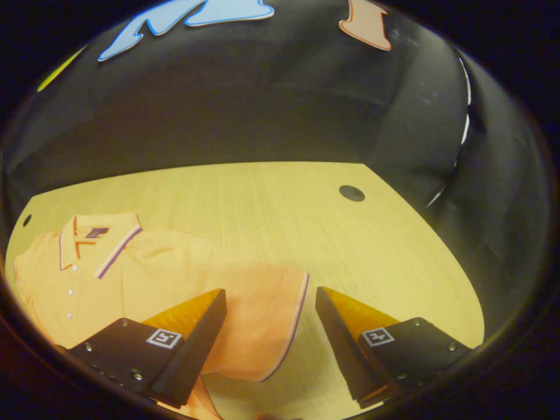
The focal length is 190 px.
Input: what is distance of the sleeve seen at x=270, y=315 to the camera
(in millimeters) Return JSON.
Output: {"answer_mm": 146}
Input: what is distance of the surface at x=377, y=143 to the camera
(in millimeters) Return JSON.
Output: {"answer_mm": 400}
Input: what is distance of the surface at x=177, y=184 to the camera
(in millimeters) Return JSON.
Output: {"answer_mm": 283}
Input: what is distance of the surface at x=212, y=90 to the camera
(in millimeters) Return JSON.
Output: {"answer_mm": 236}
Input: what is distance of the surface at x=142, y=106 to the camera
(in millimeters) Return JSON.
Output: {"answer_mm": 209}
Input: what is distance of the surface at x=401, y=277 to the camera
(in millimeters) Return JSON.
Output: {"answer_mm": 190}
